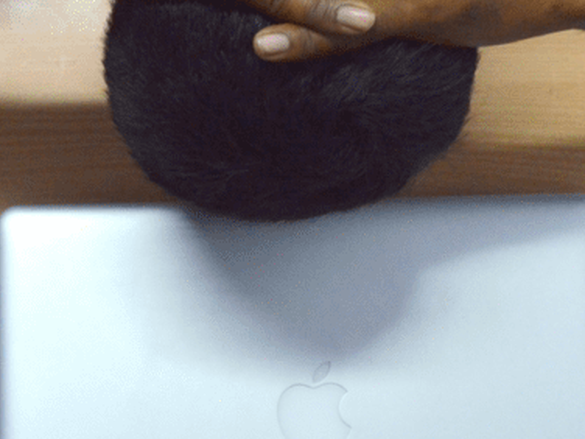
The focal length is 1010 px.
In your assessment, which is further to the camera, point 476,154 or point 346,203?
point 476,154

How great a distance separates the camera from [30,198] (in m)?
0.69

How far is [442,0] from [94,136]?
283 mm

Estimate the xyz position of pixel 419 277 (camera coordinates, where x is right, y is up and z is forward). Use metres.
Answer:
(0.08, -0.04, 0.66)

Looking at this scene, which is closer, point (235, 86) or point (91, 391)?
point (235, 86)

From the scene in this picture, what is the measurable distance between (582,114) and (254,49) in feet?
1.10

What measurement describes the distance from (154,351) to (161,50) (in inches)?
8.4

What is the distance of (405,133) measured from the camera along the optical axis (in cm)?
52

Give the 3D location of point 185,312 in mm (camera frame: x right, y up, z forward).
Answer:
(-68, -59, 639)

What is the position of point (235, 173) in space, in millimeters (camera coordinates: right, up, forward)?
(-30, 24, 522)

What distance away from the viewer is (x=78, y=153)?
2.28 feet

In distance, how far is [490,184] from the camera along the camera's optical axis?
0.72 m

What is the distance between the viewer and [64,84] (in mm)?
702

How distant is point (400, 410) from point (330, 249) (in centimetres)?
11

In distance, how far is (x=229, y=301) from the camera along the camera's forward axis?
641 millimetres

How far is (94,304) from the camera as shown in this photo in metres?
0.64

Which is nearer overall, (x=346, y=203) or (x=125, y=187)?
(x=346, y=203)

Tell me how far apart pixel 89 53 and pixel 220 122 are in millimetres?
240

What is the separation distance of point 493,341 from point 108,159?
29 centimetres

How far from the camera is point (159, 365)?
0.63m

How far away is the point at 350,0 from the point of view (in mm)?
498
